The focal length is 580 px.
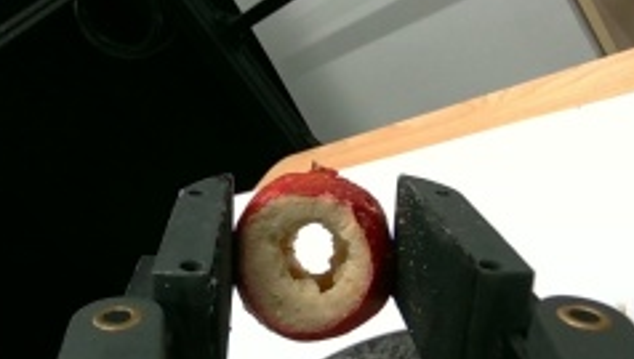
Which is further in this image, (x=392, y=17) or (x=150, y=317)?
(x=392, y=17)

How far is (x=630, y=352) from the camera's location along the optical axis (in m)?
0.07

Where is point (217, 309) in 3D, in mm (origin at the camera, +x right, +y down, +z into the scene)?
(-14, 18, 77)

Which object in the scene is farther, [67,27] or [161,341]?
[67,27]

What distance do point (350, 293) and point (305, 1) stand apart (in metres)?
1.69

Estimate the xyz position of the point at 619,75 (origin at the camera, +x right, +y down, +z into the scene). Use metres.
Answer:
(0.200, -0.069, 0.403)

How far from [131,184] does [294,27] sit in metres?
0.70

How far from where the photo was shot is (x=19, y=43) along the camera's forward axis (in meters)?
1.31

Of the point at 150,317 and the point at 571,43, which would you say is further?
the point at 571,43

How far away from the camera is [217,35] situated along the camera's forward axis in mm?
1499

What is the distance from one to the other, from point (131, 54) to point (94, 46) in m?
0.10

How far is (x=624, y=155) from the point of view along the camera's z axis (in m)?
0.31

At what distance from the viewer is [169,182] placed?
60.27 inches

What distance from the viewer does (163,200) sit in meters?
1.51

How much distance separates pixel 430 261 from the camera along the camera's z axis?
0.09m

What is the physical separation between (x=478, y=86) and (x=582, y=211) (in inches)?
55.82

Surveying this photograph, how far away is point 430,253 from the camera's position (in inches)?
3.57

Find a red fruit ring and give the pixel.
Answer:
(315, 256)
